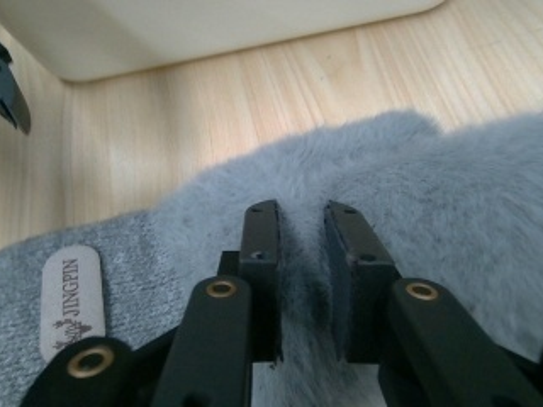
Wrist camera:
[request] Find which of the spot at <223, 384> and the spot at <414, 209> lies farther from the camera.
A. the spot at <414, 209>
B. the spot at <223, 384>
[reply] A. the spot at <414, 209>
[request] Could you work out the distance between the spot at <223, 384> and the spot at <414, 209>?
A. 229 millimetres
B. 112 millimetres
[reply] B. 112 millimetres
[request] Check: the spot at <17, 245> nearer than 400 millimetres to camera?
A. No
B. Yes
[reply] B. Yes
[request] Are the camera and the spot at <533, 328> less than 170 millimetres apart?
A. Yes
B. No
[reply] A. Yes
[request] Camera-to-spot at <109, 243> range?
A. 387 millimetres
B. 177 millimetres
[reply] B. 177 millimetres
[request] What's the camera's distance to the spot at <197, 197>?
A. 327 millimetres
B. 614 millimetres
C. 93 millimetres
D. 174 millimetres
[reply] D. 174 millimetres
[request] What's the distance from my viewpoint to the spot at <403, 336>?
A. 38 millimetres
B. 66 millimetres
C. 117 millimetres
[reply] B. 66 millimetres
